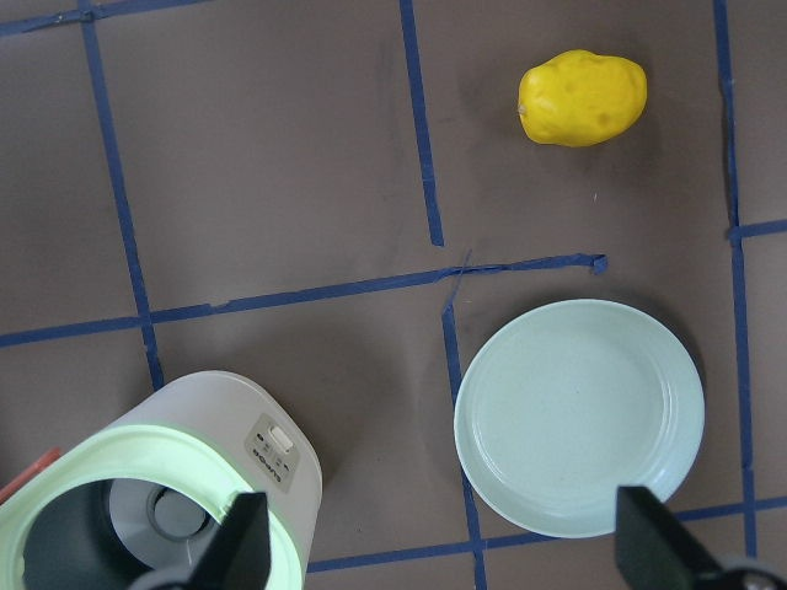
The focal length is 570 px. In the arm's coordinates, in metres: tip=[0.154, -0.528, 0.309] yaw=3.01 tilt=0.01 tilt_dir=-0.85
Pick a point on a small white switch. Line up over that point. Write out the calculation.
Small white switch: at (277, 433)
Spot straight below the gripper: (415, 333)
Gap right in the image: about -0.100 m
Gap up in the image: about -0.060 m
Image right, in the arm's axes = (cos(yaw), sin(yaw)) = (cos(3.01), sin(3.01)) = (-0.991, 0.131)
Image up, in the arm's axes = (-sin(yaw), cos(yaw)) = (-0.131, -0.991)
Move = gap right * image right + gap up * image up = -0.100 * (-0.991, 0.131) + (-0.060) * (-0.131, -0.991) = (0.107, 0.046) m
Target = tip + move = (0.154, -0.528) + (0.107, 0.046) = (0.261, -0.482) m
Length of the move = sqrt(0.107^2 + 0.046^2) = 0.116 m
Lined up before the move (within 0.02 m)? 0.116 >= 0.02, so no
